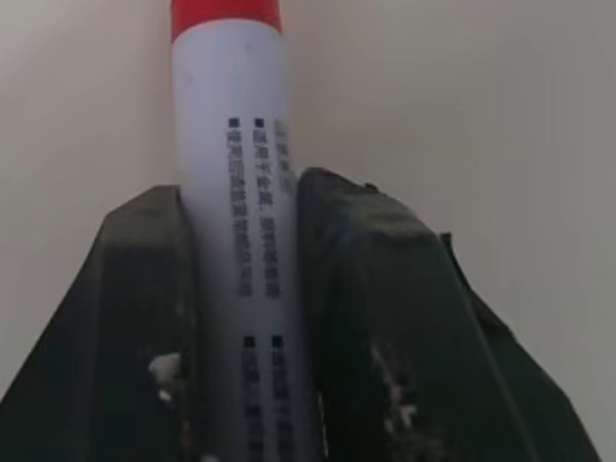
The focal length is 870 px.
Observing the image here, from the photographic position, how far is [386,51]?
0.12m

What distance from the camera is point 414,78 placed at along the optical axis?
0.408 feet

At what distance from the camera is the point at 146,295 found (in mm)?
75

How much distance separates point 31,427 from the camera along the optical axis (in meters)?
0.06

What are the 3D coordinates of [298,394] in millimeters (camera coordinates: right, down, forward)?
(-1, 16, 87)

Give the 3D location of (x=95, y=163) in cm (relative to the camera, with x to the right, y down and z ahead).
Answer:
(-3.0, -0.9, 12.1)

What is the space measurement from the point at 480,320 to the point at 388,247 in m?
0.01

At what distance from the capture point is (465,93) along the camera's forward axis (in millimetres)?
124

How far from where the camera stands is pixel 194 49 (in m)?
0.10

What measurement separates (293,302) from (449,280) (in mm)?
18

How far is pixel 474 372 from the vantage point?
0.228 ft

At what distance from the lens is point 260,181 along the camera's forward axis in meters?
0.09

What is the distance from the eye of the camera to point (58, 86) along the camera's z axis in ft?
0.41

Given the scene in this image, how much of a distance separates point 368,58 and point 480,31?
0.053ft

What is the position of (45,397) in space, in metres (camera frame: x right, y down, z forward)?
(-0.020, 0.013, 0.066)
